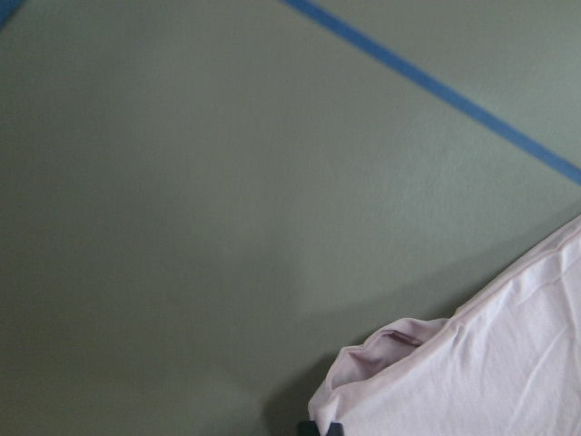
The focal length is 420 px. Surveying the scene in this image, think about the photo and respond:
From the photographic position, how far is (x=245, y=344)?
0.181 meters

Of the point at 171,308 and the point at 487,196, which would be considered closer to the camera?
the point at 171,308

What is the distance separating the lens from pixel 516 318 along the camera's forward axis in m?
0.215

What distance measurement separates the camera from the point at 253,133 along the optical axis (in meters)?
0.196

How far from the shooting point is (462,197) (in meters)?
0.221

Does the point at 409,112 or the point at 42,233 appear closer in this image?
the point at 42,233

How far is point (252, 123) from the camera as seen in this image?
0.645 ft

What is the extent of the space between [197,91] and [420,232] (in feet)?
0.416

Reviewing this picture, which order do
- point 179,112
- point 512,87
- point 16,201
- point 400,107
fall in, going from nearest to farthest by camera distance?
point 16,201 → point 179,112 → point 400,107 → point 512,87

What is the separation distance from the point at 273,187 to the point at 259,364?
7.8cm

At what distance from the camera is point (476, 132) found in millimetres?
230

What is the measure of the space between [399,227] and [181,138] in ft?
0.367

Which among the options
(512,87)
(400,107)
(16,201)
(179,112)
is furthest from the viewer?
(512,87)

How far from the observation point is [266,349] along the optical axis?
0.599 ft

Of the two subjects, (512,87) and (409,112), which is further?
(512,87)

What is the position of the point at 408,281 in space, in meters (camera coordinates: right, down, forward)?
(0.057, 0.029, 0.205)

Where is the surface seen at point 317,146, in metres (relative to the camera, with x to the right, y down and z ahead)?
(0.013, -0.036, 0.204)

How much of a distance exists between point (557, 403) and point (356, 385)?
0.384 ft

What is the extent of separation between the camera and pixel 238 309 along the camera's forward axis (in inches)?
7.17

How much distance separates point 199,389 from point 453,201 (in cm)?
15.2

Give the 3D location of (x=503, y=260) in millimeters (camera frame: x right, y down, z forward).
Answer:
(111, 21, 221)

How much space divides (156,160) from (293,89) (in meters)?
0.074

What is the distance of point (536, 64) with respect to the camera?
0.248 m
